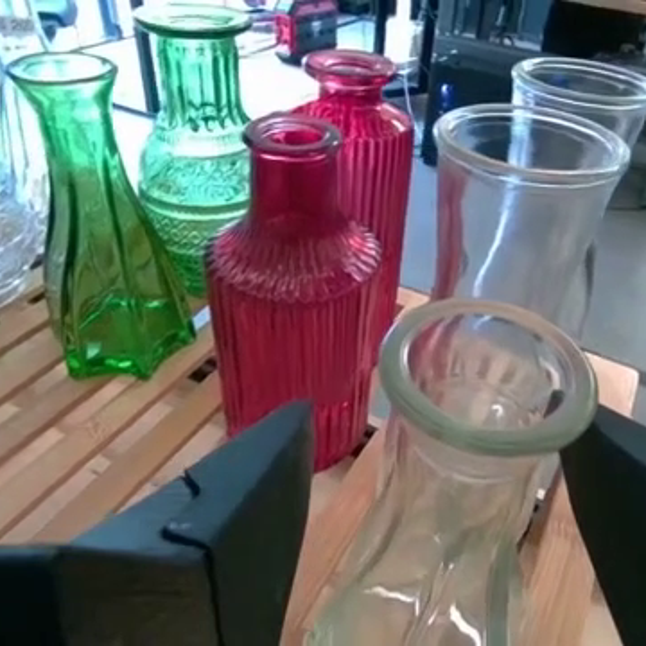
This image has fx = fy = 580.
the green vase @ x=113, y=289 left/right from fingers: left 12.4 centimetres
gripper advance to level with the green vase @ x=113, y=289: 13.9 centimetres
